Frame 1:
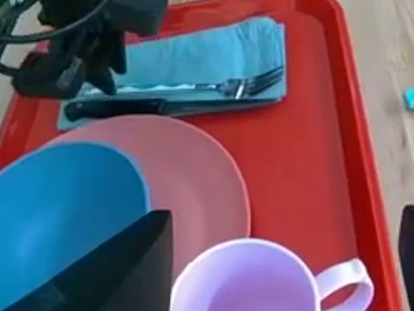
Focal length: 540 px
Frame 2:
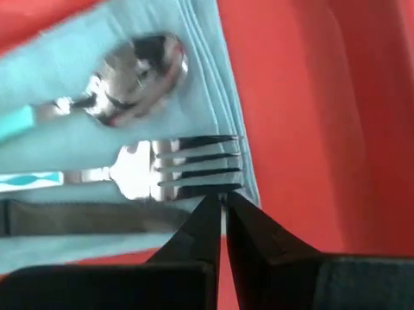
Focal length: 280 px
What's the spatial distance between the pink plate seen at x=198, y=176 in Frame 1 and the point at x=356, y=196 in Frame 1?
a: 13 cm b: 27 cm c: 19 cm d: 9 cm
a
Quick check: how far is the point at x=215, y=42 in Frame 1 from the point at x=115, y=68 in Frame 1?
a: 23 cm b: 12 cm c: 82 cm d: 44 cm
b
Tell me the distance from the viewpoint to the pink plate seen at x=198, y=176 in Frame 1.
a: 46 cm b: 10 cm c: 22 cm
a
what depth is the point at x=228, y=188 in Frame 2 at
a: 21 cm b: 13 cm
b
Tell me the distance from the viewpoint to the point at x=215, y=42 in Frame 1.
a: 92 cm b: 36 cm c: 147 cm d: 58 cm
d
